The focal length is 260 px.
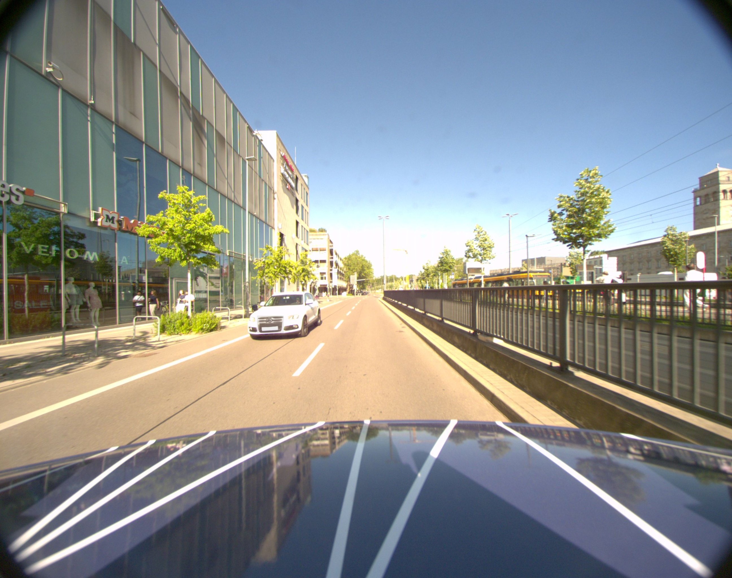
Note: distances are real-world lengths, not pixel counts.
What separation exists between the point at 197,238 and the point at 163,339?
4.13 meters

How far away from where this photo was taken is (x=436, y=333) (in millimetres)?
7608

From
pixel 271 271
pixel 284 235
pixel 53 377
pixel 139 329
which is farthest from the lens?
pixel 284 235

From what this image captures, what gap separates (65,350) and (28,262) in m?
6.75

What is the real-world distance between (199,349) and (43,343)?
567cm

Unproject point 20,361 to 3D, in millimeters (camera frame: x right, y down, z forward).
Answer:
(-9070, 1828, 6727)

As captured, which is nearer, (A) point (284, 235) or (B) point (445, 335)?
(B) point (445, 335)

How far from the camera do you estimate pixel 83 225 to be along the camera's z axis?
10.2m

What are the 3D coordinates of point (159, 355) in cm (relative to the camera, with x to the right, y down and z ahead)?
(-622, 189, 768)

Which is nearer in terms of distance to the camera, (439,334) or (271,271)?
(439,334)

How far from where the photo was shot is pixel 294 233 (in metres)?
37.9

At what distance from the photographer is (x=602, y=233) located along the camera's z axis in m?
10.6

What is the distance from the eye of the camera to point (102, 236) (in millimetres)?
10942

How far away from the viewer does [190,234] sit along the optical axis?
407 inches

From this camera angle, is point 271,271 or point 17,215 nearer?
point 17,215

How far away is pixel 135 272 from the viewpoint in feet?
53.2

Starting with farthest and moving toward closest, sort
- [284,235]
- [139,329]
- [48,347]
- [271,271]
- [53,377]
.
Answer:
[284,235] → [271,271] → [139,329] → [48,347] → [53,377]

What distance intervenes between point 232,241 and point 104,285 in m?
33.6

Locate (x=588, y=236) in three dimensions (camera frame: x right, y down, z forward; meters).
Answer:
(8.80, -2.21, 10.22)

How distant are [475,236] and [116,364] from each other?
2210cm

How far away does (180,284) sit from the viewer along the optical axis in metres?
15.4

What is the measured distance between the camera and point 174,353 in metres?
7.90

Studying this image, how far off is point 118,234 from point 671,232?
1471 inches
